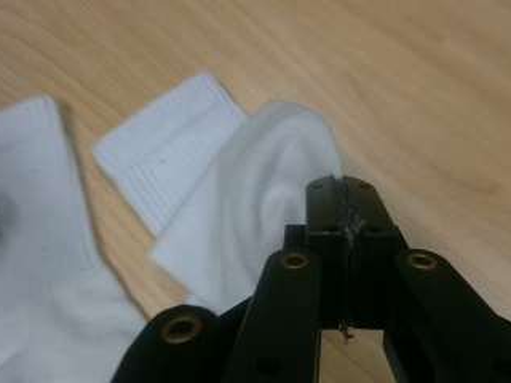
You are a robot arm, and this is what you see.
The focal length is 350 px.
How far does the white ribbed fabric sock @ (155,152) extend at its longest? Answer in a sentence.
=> The object referred to as the white ribbed fabric sock @ (155,152) is roughly 71 mm long.
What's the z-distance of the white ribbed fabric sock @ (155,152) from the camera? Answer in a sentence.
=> The scene depth at the white ribbed fabric sock @ (155,152) is 171 mm.
